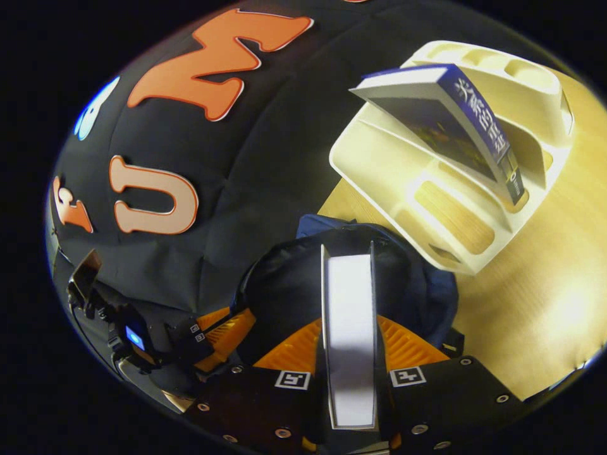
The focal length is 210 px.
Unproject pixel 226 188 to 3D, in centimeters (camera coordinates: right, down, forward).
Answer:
(-20.5, -11.5, 49.7)

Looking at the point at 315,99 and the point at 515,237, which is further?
the point at 315,99

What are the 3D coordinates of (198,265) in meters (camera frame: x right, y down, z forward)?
(-0.351, 0.133, 0.596)

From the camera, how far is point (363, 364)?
0.098m

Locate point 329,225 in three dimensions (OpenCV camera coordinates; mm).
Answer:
(51, -5, 408)

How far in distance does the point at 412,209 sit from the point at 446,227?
0.246 ft

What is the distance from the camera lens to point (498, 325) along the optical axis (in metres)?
0.156

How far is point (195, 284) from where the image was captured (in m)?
0.616

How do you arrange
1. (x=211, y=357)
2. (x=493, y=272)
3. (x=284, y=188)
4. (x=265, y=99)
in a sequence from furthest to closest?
(x=284, y=188), (x=265, y=99), (x=493, y=272), (x=211, y=357)

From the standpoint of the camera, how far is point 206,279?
24.62 inches

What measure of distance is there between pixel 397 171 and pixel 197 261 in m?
0.622

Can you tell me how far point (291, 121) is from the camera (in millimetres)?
412

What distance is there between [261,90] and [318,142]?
21.9cm

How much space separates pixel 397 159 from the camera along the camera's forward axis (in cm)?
29.1

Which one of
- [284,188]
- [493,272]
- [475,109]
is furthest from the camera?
[284,188]

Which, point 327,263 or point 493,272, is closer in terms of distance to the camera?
point 327,263

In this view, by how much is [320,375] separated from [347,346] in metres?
0.042

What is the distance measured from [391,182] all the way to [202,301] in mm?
741

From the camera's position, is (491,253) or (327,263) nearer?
(327,263)

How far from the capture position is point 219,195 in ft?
1.664

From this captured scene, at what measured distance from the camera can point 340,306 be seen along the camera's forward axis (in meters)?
0.125

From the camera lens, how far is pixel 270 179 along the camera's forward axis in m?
0.526

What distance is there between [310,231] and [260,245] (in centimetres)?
26.5
